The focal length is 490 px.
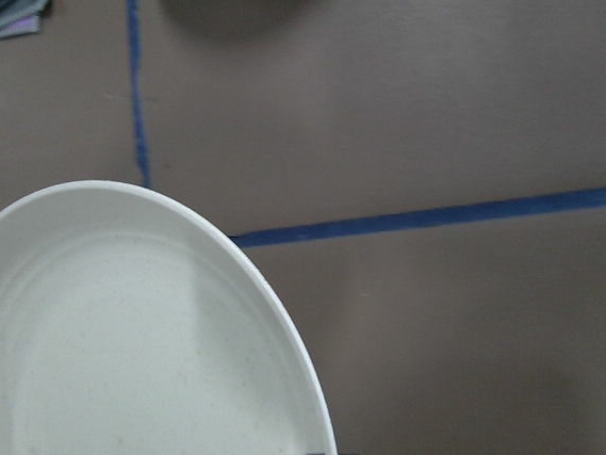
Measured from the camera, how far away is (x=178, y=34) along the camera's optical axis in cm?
34.3

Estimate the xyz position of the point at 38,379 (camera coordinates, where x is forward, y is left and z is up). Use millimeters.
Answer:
(212, 115, -66)

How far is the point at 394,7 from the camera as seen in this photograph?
0.978 feet

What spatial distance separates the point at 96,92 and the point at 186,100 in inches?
3.10

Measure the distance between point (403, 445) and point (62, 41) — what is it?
37.6cm

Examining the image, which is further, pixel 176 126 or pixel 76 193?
pixel 176 126

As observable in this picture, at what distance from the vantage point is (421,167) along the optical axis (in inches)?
11.43

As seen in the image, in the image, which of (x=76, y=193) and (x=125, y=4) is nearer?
(x=76, y=193)

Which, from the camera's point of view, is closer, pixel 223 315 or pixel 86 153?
pixel 223 315

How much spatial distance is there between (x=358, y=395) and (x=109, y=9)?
12.82 inches

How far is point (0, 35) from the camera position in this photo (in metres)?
0.393

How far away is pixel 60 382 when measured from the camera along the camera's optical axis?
0.208 metres

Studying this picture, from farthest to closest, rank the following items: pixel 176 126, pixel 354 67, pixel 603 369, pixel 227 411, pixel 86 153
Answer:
pixel 86 153, pixel 176 126, pixel 354 67, pixel 603 369, pixel 227 411

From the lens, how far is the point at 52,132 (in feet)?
1.228

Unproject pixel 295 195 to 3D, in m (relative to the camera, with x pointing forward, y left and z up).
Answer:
(0.313, 0.005, 0.020)

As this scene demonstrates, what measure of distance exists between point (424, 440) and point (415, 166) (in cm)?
15.8

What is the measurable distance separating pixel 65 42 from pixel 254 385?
0.327 metres

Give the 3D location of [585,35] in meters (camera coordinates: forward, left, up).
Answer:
(0.266, -0.152, 0.103)

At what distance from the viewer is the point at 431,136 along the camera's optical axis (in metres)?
0.289

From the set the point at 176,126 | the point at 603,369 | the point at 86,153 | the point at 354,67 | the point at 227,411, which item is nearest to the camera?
the point at 227,411

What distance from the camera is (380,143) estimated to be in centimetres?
29.8

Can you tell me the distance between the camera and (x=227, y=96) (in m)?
0.330

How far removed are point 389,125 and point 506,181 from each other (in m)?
0.074
